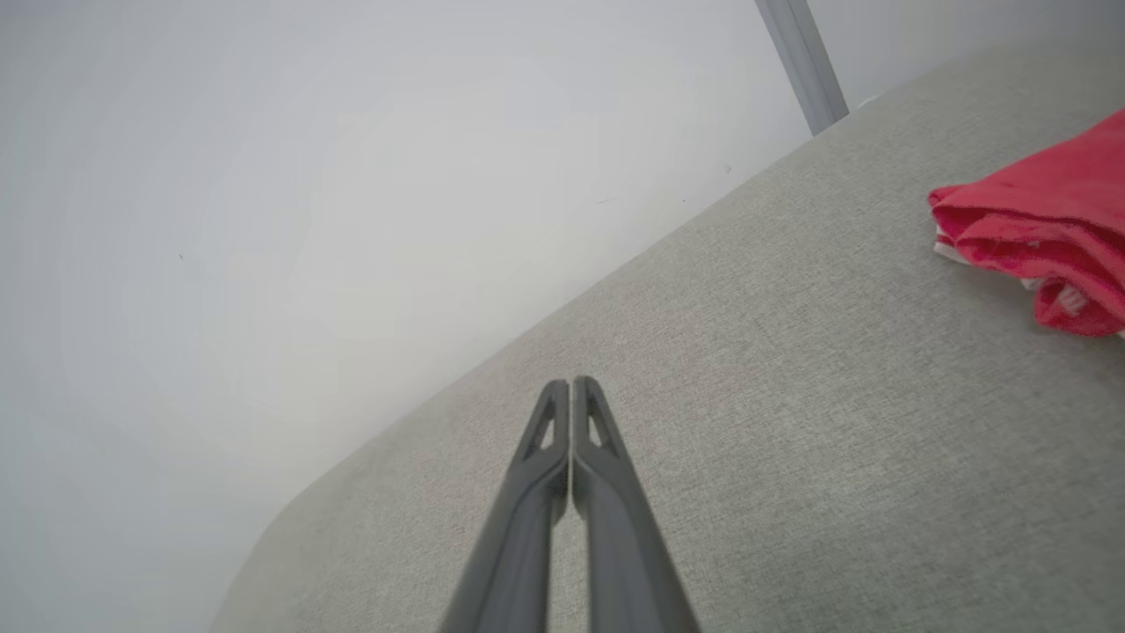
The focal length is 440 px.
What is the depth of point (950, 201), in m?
0.18
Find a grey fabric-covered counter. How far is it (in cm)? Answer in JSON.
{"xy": [818, 422], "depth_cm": 19.1}
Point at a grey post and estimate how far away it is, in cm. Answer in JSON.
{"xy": [802, 62], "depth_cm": 49.4}
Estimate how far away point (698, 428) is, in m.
0.23
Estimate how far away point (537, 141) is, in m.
0.48
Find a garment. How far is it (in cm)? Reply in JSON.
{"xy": [1041, 220], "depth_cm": 14.3}
